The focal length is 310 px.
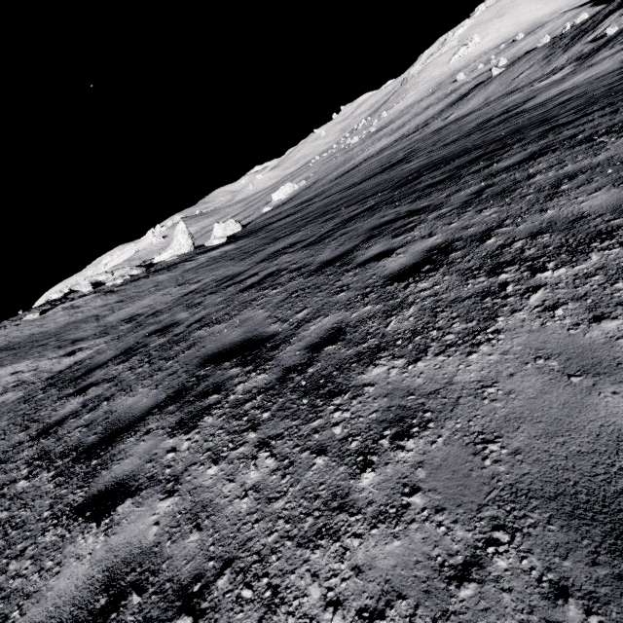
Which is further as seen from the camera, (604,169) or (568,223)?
(604,169)

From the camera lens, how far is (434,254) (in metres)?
3.74

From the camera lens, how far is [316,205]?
2075 cm

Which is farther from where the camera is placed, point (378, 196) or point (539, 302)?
point (378, 196)

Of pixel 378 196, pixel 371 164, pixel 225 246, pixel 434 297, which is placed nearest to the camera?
pixel 434 297

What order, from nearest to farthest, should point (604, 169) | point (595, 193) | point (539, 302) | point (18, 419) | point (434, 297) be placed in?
point (539, 302) < point (434, 297) < point (595, 193) < point (604, 169) < point (18, 419)

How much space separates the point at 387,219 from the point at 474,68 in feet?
336

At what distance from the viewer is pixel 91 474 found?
3051 mm

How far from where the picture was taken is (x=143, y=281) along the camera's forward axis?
16.9 m

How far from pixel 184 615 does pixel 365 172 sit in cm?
3210

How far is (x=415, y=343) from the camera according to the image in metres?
2.46

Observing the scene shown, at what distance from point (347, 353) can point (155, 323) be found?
6.95 m

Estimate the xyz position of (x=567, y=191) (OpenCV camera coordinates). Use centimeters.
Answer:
(291, -137, 355)

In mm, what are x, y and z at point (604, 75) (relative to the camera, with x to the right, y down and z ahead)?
(13809, -11107, 14656)

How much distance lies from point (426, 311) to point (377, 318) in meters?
0.49

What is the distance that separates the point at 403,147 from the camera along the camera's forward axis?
35844 mm

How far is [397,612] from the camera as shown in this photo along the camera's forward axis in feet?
3.77

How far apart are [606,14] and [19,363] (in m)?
50.9

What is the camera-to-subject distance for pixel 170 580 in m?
1.68

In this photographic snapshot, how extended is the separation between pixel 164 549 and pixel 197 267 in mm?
14277

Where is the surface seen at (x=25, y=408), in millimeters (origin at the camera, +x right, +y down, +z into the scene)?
(-5883, 1994, 6414)

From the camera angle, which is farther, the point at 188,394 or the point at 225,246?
the point at 225,246

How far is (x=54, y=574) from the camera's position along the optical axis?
2119 mm
